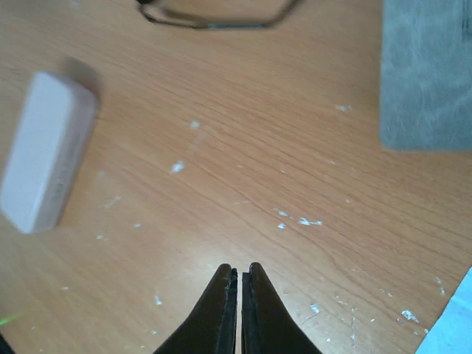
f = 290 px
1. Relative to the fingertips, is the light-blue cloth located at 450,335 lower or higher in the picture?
Lower
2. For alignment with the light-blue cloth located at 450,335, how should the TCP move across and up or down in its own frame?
Right 12.0 cm; down 8.3 cm
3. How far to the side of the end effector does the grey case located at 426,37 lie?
Right 8.9 cm
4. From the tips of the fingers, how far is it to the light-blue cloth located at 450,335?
About 15.0 cm
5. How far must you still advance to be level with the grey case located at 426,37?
About 8.4 cm
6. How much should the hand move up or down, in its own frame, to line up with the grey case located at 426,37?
Up 6.9 cm
